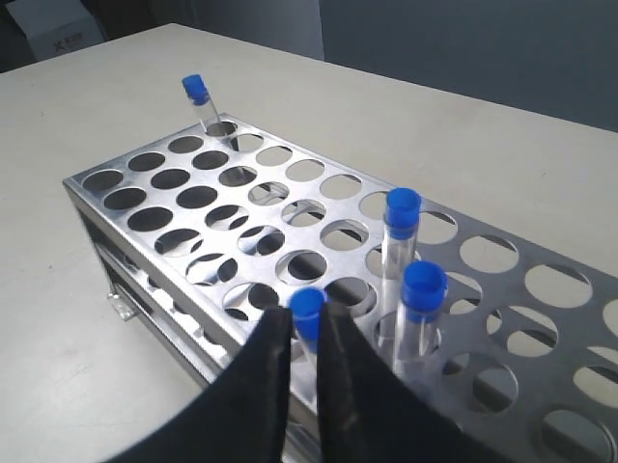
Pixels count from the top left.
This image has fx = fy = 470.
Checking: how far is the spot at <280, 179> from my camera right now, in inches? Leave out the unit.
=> 9.8
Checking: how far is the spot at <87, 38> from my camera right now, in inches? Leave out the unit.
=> 57.7
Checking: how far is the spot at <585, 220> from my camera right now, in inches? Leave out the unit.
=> 12.8
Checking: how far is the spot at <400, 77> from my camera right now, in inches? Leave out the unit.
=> 38.1
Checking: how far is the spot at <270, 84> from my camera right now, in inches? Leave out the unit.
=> 22.9
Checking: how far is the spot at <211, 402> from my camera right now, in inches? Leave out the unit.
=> 2.9
